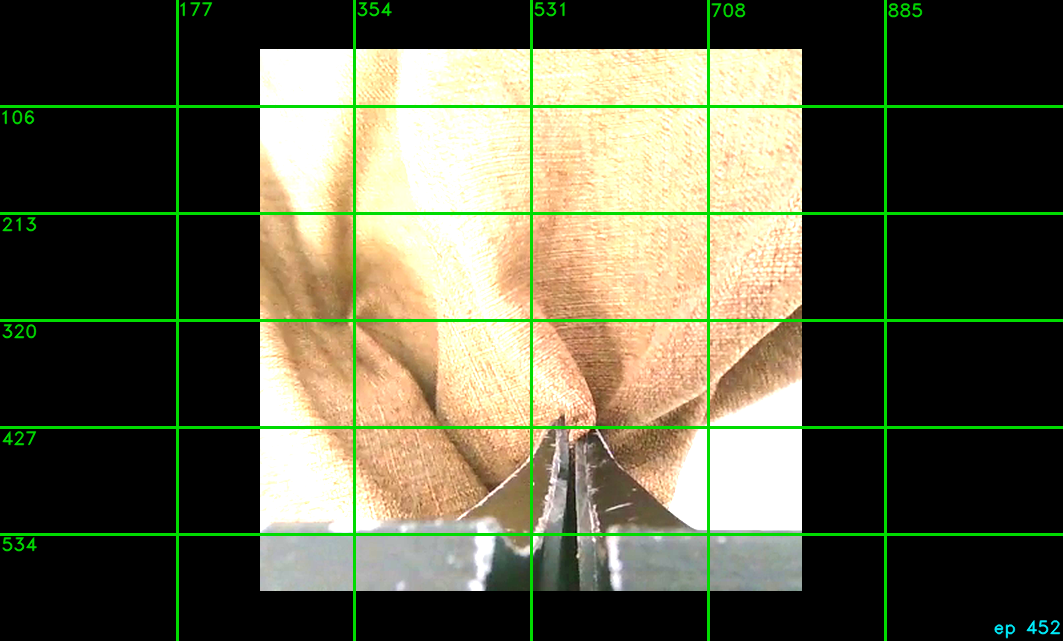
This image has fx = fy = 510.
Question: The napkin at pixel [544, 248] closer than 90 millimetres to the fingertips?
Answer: yes

